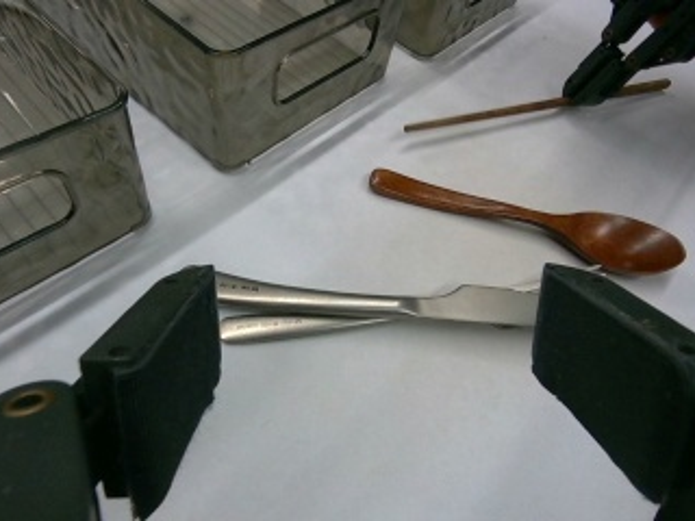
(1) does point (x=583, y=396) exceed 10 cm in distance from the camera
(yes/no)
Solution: No
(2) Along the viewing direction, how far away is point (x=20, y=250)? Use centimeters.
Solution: 18.8 cm
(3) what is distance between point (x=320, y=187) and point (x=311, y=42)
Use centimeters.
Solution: 7.6 cm
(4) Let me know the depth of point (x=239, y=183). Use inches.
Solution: 10.4 in
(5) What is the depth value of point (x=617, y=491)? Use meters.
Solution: 0.209 m
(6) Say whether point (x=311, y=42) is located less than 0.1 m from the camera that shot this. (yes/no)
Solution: No
